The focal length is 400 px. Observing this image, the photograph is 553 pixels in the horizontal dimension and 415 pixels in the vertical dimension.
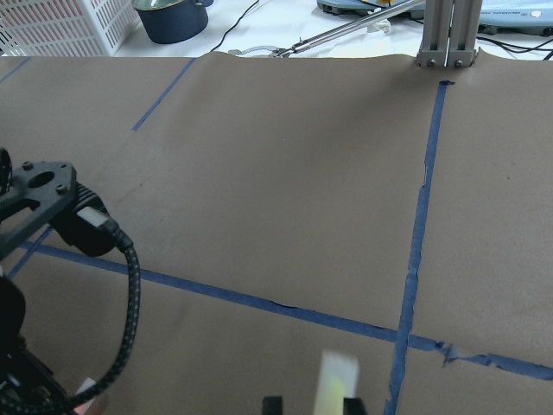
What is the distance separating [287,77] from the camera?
1.916 ft

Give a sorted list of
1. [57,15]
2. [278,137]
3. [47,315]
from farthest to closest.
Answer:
1. [57,15]
2. [278,137]
3. [47,315]

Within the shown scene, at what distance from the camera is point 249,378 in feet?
1.015

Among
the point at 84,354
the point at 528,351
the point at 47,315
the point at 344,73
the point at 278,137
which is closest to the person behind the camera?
the point at 528,351

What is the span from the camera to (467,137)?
434mm

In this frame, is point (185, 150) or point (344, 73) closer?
point (185, 150)

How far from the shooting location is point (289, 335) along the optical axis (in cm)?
32.7

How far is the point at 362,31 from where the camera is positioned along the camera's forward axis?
817 mm

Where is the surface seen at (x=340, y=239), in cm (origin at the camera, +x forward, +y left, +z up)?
(37.8, -5.9, -3.2)

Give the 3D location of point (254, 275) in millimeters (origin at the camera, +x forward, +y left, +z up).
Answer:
(371, 21, -64)

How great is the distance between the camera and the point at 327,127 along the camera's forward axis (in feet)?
1.613

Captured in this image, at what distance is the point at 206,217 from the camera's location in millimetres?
431

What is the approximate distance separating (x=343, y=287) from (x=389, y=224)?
0.080m

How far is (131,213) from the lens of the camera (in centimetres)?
45.7

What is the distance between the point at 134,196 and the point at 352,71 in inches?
13.33

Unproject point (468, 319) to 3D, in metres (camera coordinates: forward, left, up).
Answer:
(0.307, -0.147, -0.087)

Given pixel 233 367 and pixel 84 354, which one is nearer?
pixel 233 367

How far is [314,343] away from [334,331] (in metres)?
0.019

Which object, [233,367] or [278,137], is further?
[278,137]

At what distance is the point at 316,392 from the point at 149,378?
0.447ft

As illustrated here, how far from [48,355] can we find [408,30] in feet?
2.659

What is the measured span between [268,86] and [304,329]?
0.374m

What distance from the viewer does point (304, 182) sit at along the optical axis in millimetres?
437
